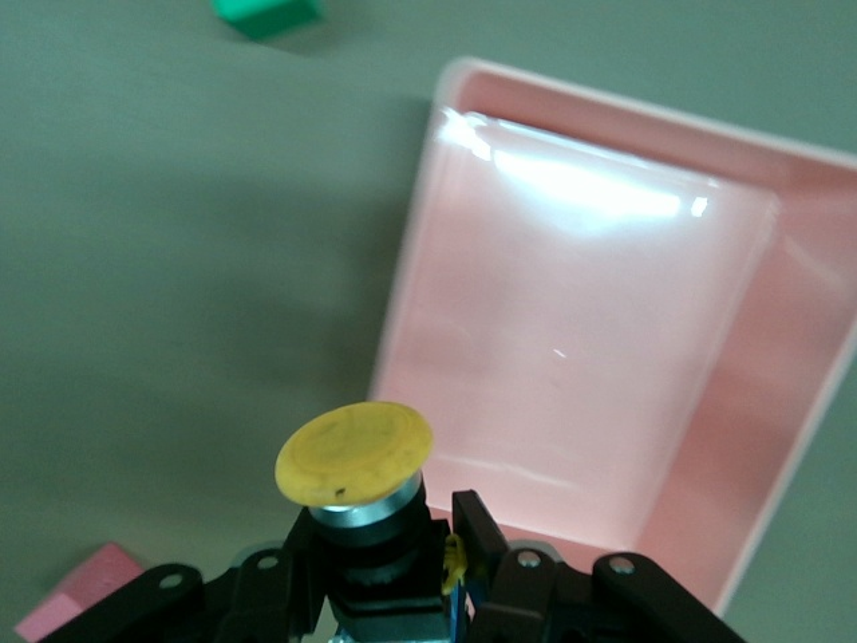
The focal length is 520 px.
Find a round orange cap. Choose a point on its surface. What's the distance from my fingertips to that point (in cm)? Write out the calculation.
Where the fingertips would meet: pixel (397, 512), depth ≈ 16.4 cm
Round orange cap: pixel (355, 457), depth ≈ 12.5 cm
Ahead = object depth − fingertip depth = 12.5 − 16.4 = -3.9 cm
Right of the fingertips ≈ -0.8 cm
Down from the fingertips ≈ -2.8 cm
Straight-line distance = √(ahead² + right² + down²) = √((-3.9)² + (-0.8)² + (-2.8)²) = 4.9 cm
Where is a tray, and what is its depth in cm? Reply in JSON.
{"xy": [804, 403], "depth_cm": 29.4}
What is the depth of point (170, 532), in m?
0.443
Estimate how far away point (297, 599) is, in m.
0.115
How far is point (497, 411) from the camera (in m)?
0.402
